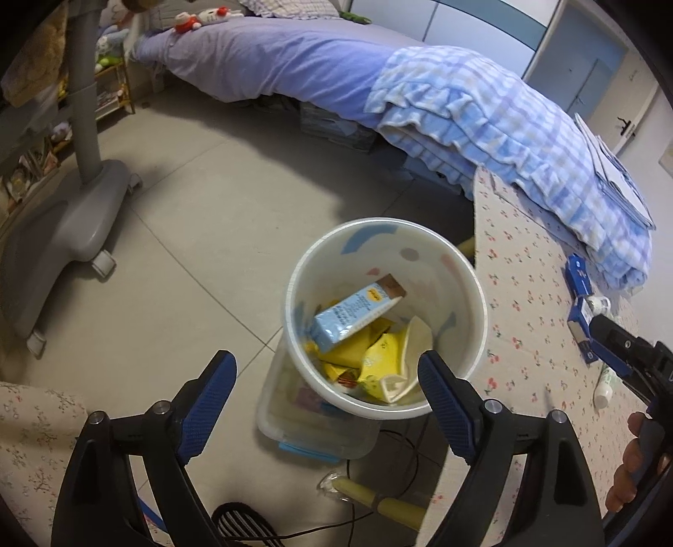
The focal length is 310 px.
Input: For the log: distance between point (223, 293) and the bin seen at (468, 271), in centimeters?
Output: 45.5 centimeters
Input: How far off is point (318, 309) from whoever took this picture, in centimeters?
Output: 33.3 centimeters
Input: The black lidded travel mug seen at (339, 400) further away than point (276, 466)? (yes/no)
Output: There isn't a black lidded travel mug in this view.
